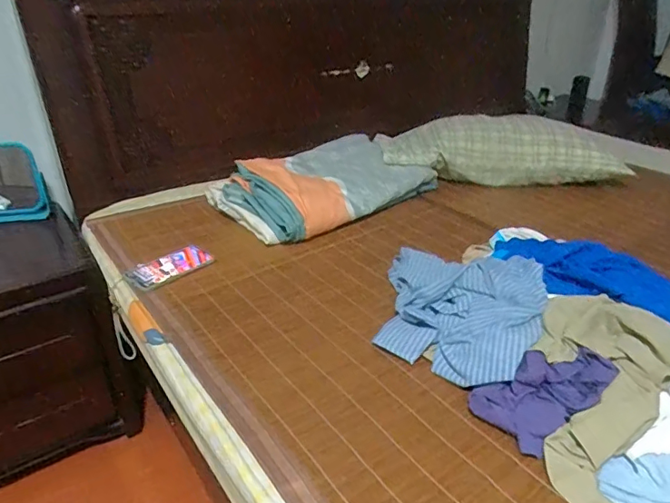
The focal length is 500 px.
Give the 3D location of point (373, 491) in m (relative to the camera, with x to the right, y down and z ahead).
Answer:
(0.043, 0.270, 0.567)

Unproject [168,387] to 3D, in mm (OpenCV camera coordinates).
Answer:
(-233, 190, 707)

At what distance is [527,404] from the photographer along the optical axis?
0.64 metres

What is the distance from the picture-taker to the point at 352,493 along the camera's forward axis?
1.858ft

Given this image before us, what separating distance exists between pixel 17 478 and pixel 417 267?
973mm

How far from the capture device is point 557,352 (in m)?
0.69

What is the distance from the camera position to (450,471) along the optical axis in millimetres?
593

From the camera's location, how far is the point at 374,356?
0.78 m

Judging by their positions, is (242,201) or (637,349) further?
(242,201)

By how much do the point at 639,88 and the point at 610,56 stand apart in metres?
0.20

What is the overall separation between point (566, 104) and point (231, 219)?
1.81 metres

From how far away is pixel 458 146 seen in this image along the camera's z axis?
1347 millimetres

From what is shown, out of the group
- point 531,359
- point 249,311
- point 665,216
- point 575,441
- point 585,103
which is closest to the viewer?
point 575,441

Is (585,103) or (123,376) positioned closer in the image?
(123,376)

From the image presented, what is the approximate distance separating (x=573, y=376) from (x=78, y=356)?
915 mm

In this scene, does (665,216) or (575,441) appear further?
(665,216)

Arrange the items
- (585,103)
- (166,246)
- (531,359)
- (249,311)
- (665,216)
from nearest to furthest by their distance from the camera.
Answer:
(531,359)
(249,311)
(166,246)
(665,216)
(585,103)

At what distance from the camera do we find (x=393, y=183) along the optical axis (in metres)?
1.26

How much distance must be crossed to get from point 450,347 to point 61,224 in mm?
911

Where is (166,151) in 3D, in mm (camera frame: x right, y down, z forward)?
(-414, -247, 1241)

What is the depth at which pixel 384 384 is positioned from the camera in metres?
0.72

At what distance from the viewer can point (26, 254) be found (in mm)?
1070

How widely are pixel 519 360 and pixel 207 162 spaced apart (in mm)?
917
